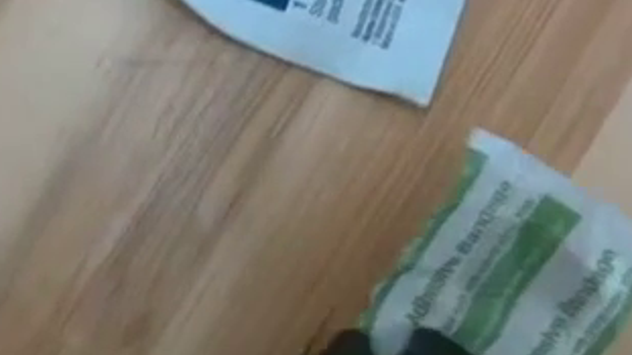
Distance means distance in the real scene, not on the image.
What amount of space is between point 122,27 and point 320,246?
4.6cm

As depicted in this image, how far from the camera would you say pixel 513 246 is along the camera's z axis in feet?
0.34

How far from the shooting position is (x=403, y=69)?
10.7 centimetres

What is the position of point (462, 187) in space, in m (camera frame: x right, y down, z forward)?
(0.024, 0.002, 0.106)

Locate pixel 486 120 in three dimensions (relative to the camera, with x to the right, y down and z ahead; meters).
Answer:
(0.027, -0.009, 0.107)

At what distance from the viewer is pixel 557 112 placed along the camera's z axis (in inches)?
4.22

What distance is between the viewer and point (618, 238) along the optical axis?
10.6 cm

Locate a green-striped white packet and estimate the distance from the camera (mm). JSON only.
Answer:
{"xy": [502, 285], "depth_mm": 105}

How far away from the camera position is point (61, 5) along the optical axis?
10.6 cm

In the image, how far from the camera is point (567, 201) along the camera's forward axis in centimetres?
10.6

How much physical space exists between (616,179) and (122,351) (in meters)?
0.09

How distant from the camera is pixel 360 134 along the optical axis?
106 mm

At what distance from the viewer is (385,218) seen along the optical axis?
106 millimetres

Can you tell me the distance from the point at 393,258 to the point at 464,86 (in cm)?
3.0
